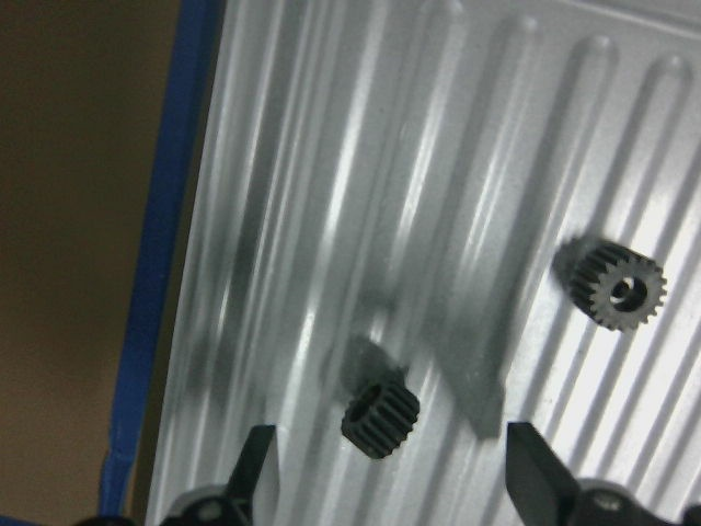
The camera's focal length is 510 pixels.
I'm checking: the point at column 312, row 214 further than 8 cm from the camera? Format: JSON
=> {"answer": true}
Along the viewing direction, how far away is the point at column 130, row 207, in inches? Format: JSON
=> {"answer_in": 5.6}
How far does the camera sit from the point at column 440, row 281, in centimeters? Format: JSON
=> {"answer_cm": 14.4}
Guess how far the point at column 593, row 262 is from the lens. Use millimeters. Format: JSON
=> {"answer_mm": 136}
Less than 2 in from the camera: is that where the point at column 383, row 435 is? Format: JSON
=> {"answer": false}
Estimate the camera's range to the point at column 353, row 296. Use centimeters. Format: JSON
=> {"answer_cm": 14.6}
